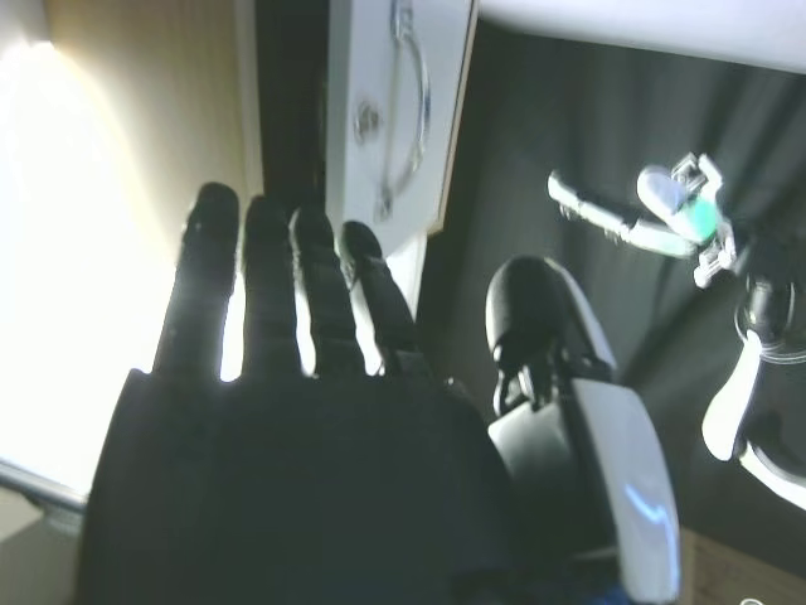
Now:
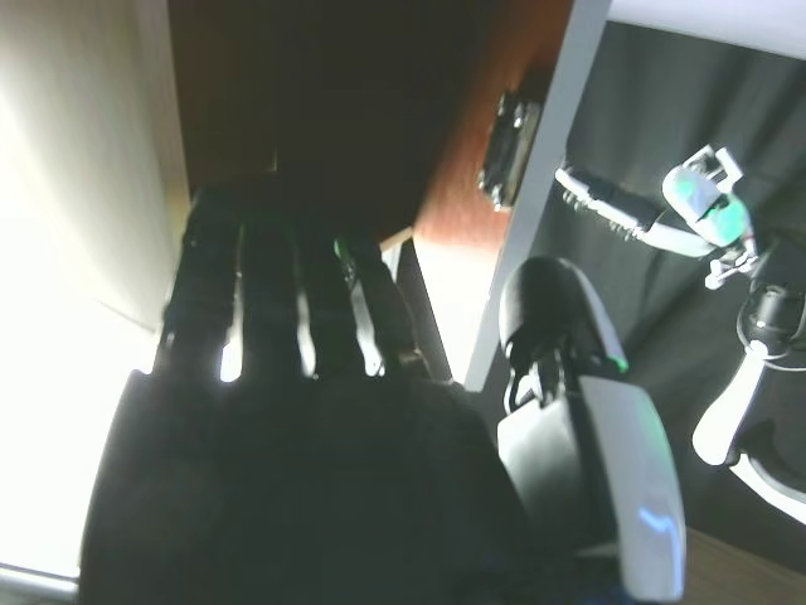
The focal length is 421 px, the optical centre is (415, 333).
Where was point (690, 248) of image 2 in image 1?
[674, 247]
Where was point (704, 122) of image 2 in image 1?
[705, 135]
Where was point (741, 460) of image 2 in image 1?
[747, 452]
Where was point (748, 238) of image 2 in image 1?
[728, 236]
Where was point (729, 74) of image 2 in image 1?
[726, 91]
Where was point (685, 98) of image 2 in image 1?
[685, 114]
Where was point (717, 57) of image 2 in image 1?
[713, 75]
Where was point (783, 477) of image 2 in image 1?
[786, 464]
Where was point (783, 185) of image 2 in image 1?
[785, 192]
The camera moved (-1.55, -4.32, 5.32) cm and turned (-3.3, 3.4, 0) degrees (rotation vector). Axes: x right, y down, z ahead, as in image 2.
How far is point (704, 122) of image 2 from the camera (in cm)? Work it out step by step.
Match in image 1: (705, 135)
Lens distortion: small
Without the rotation = (705, 135) rotated by (3.3, -3.4, 0) degrees = (677, 113)
Parallax in x = 677 - 704 = -27 px
Pixels from centre = 677 - 415 = 262 px
Depth = (focal length × move right - pixels from centre × move ahead) / parallax = (421 × (-1.55) - 262 × 5.32) / (-27) = (-652.55 - 1393.84) / (-27) = -2046.39 / (-27) = 75.8 cm
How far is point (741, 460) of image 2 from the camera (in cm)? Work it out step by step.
Match in image 1: (747, 452)
Lens distortion: too large to triangulate
Depth by eye ≈ 53.6 cm
